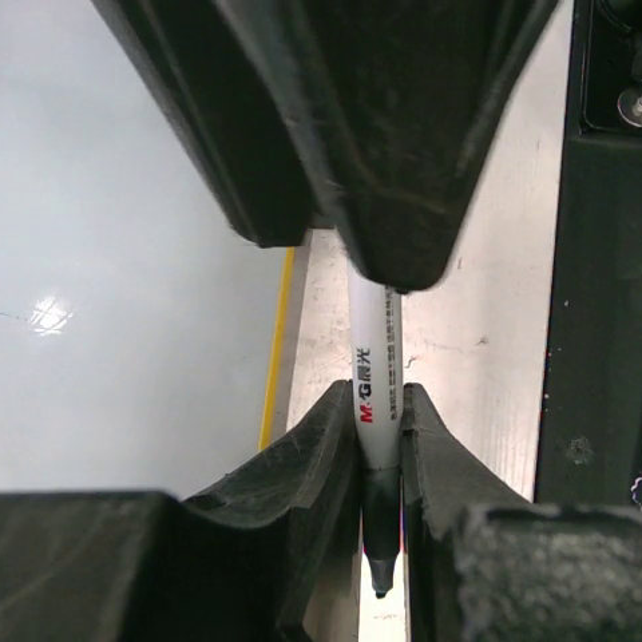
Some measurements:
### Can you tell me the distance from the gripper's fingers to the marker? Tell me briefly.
Roughly 4.8 centimetres.

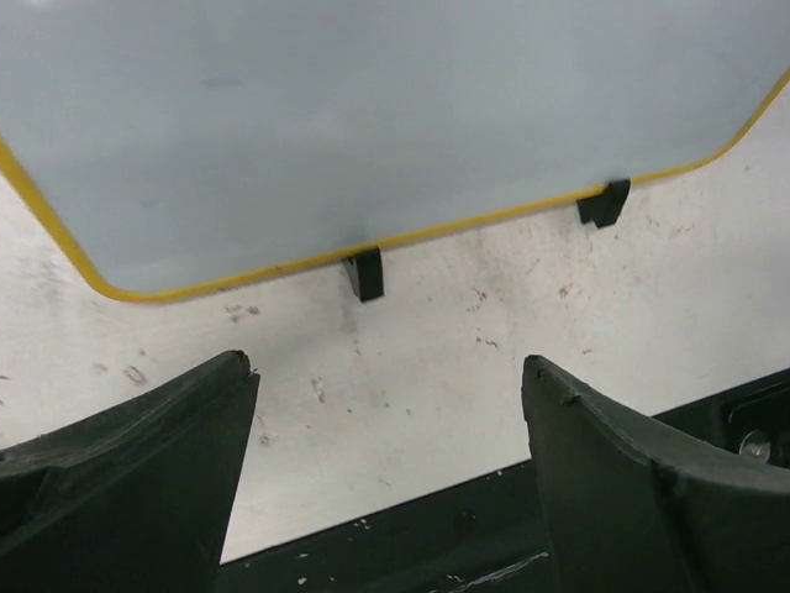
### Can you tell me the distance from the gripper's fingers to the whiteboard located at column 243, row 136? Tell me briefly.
Roughly 9.3 centimetres.

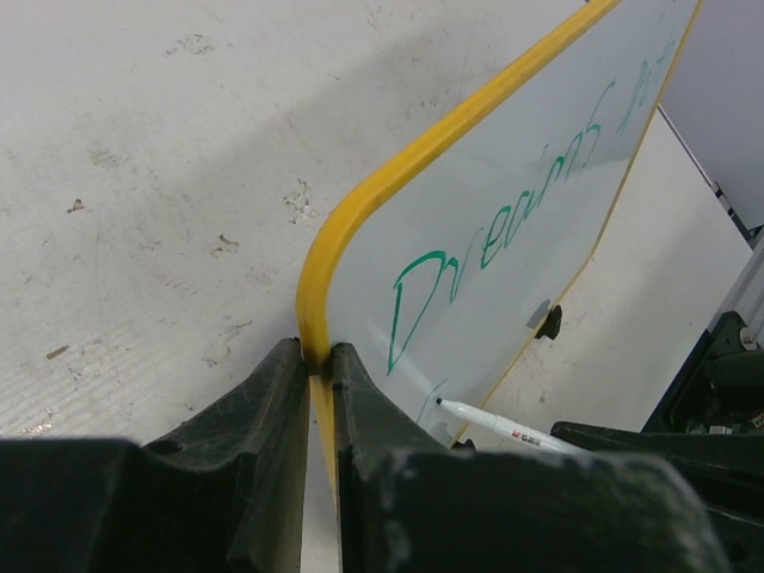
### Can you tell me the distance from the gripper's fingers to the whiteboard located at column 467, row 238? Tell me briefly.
Roughly 7.5 centimetres.

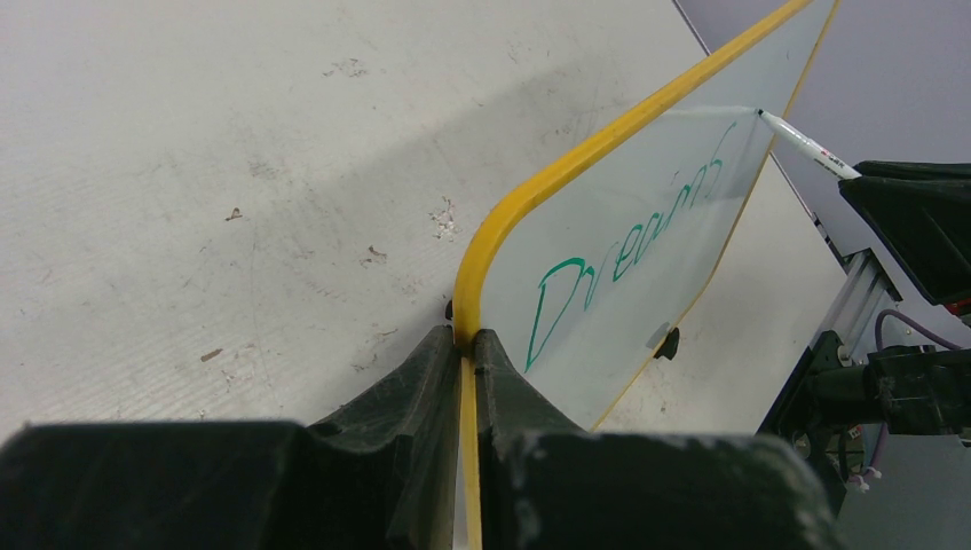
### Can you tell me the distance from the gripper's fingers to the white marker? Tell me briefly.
Roughly 26.4 centimetres.

